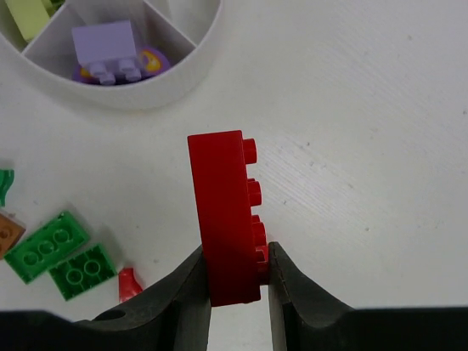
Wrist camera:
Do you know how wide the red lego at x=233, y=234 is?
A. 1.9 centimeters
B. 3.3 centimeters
A
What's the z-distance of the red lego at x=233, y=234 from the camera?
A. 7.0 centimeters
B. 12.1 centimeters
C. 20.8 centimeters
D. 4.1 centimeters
B
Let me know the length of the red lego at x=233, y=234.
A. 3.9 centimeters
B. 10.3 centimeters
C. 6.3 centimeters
C
